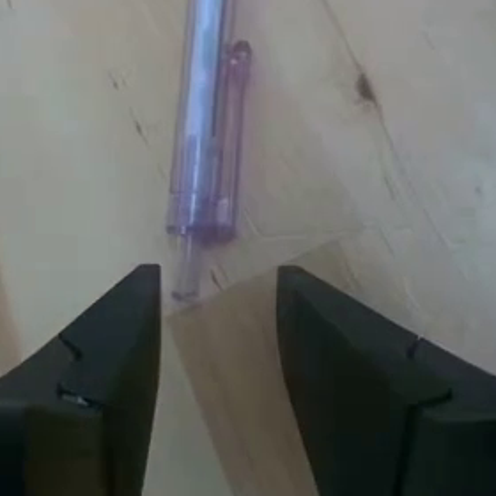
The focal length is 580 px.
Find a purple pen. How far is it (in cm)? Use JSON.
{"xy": [217, 57], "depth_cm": 12.5}
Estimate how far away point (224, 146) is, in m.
0.121
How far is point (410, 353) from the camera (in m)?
0.070
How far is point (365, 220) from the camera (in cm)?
10.9
